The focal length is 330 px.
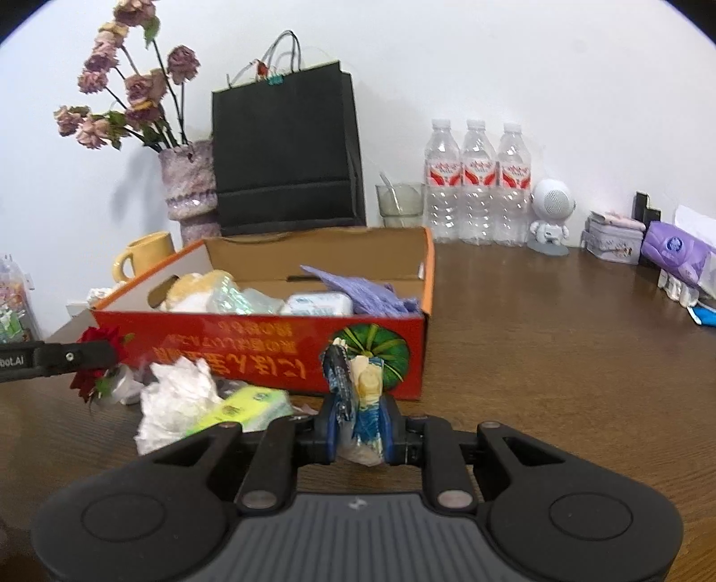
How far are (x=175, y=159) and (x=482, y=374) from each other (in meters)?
0.618

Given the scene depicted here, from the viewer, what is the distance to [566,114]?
440mm

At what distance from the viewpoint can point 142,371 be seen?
265 mm

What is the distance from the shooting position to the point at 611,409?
197 millimetres

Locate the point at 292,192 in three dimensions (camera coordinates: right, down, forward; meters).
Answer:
(-0.112, -0.214, 0.514)

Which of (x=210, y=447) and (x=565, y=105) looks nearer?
(x=210, y=447)

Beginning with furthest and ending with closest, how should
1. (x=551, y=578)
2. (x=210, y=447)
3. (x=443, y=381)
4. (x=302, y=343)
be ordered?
1. (x=443, y=381)
2. (x=302, y=343)
3. (x=210, y=447)
4. (x=551, y=578)

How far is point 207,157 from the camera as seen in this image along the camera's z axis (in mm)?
532

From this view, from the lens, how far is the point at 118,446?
0.200 m

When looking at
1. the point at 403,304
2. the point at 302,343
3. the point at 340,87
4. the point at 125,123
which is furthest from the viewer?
the point at 125,123

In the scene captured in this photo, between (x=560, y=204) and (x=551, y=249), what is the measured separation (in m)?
0.085

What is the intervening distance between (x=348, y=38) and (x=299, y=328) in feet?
1.903

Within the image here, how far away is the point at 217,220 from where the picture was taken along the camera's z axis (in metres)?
0.606

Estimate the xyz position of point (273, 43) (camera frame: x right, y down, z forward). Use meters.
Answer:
(-0.171, -0.549, 0.469)

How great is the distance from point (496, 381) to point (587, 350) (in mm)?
115

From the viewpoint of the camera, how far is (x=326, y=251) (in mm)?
429

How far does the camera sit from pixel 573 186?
1.664 ft

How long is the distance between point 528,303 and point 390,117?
41.5 cm

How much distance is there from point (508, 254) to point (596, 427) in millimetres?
385

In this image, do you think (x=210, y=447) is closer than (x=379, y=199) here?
Yes

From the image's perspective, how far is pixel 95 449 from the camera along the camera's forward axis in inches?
7.62

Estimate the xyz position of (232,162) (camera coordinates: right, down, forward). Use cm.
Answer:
(-22.5, -28.0, 50.5)

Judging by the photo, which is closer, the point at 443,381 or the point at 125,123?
the point at 443,381
